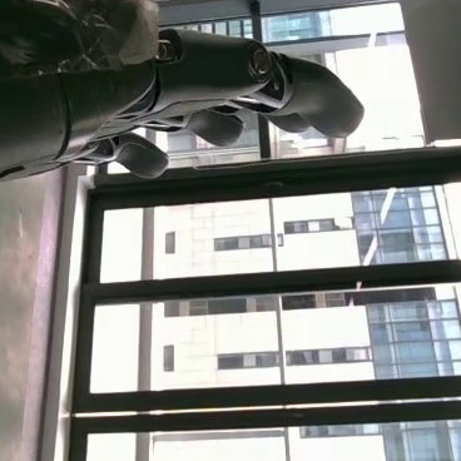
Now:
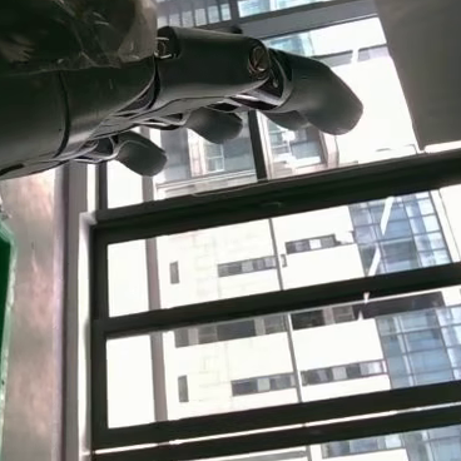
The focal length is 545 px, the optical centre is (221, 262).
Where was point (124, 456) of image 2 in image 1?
[104, 422]
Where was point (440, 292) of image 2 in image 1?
[432, 287]
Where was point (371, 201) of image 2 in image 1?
[373, 189]
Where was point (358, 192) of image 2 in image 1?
[362, 180]
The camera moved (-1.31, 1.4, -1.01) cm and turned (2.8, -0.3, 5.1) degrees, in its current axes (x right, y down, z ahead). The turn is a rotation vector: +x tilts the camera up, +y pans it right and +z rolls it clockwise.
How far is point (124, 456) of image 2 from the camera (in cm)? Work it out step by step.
In image 1: (104, 422)
Lens distortion: small
Without the rotation = (104, 422) rotated by (-2.8, 0.3, -5.1) degrees = (121, 461)
Shift in y = 461 - 456 = 5 px, too small to triangulate
Estimated depth: about 255.8 cm
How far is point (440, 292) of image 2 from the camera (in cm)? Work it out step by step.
In image 1: (432, 287)
Lens distortion: small
Without the rotation = (432, 287) rotated by (-2.8, 0.3, -5.1) degrees = (438, 295)
Shift in y = 295 - 292 = 3 px, too small to triangulate
Estimated depth: about 254.2 cm
